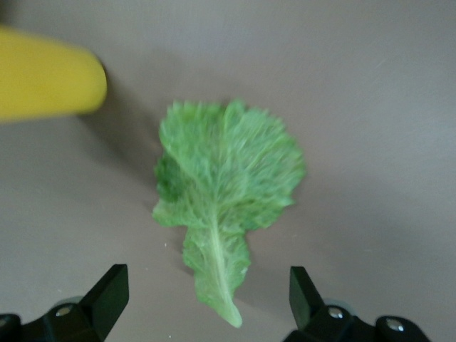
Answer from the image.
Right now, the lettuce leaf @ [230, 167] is 7.6cm from the gripper tips.
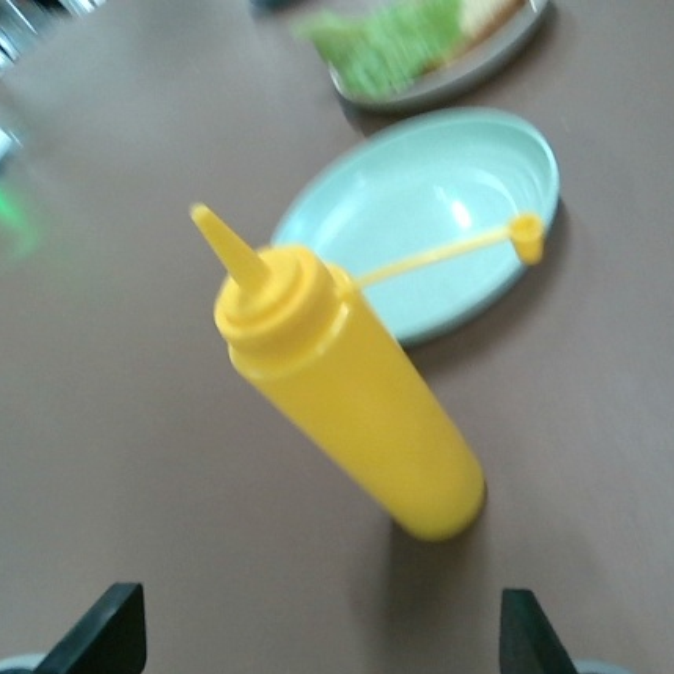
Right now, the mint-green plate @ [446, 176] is 33.1cm from the gripper tips.
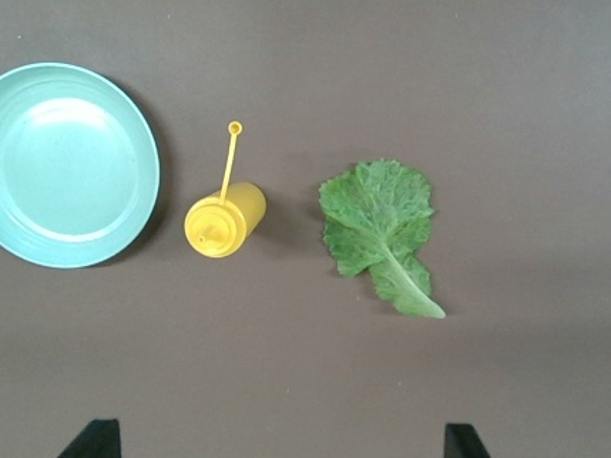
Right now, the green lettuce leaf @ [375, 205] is 39.4cm from the gripper tips.
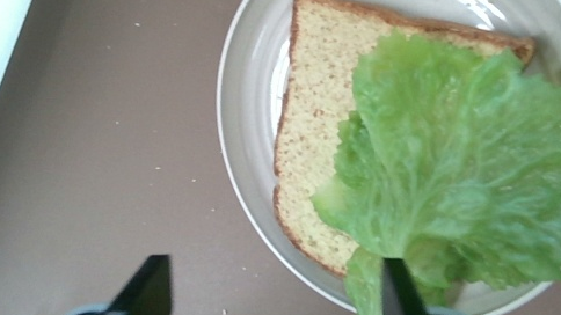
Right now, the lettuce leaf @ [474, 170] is 8.5cm from the gripper tips.
